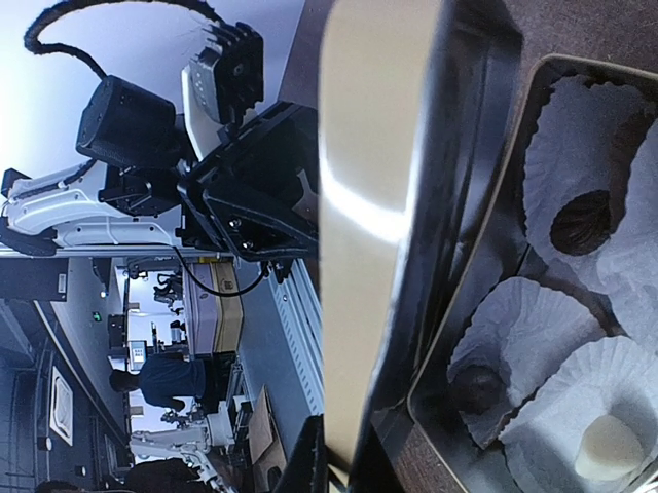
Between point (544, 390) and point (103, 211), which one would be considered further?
point (103, 211)

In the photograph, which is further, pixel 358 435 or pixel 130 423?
pixel 130 423

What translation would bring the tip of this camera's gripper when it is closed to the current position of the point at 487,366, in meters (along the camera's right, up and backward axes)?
(0.085, -0.014, -0.084)

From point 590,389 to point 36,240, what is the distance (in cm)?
56.2

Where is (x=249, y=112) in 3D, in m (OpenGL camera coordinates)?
(-0.055, 0.086, -0.213)

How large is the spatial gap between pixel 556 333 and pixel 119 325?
4269 mm

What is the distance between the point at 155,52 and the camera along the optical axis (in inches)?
18.38

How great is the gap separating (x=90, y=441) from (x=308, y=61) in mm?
5320

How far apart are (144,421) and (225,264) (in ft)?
10.26

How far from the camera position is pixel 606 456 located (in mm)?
101

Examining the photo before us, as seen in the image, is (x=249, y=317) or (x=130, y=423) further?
(x=130, y=423)

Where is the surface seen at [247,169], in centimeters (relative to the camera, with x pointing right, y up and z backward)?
(-5.3, 4.5, -20.6)

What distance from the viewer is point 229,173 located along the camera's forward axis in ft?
0.64

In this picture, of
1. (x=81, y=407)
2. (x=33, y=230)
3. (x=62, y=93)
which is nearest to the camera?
(x=33, y=230)

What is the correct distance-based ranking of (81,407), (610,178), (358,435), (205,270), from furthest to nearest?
(81,407), (205,270), (610,178), (358,435)

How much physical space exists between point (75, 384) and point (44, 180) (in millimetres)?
4576

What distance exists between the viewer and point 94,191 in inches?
11.08

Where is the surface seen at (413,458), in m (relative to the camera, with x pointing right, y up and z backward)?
(0.066, -0.177, -0.246)

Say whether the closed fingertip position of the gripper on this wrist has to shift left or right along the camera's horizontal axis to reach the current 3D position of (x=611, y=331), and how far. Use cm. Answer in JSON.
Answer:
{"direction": "right", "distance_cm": 11.9}

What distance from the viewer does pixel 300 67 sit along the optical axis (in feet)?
1.52

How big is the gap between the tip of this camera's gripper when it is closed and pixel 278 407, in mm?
539

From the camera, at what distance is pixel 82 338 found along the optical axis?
129.81 inches

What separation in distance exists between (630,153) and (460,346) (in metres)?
0.13

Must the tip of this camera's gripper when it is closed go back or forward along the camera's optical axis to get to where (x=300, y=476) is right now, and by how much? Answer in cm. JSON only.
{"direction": "back", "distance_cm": 3.0}

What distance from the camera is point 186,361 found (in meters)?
2.76

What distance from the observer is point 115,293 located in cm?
340.6

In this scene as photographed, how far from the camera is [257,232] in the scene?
8.54 inches
